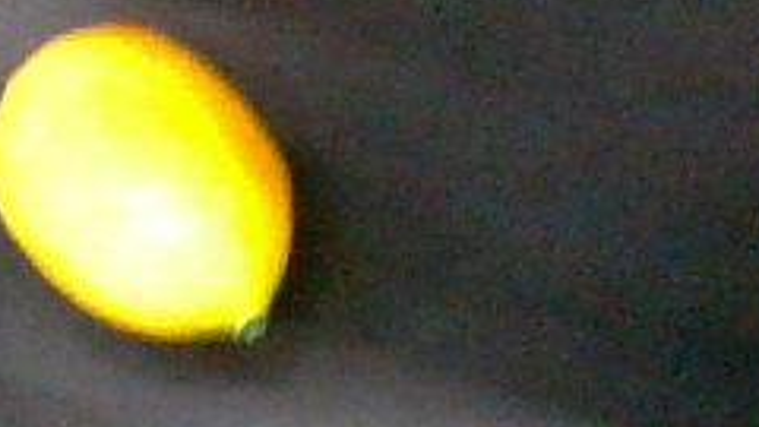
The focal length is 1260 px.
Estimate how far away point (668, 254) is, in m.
0.318
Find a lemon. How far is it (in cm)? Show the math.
Pixel: (140, 181)
Edge pixels: (82, 309), (204, 66)
Span in the image = √((204 - 82)² + (309 - 66)²) = 272 px
Real span ≈ 6.5 cm
Depth = focal length × real span / span in the image = 1260 × 6.5 / 272 = 30.1 cm
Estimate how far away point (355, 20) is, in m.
0.363
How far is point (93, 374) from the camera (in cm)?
33.1
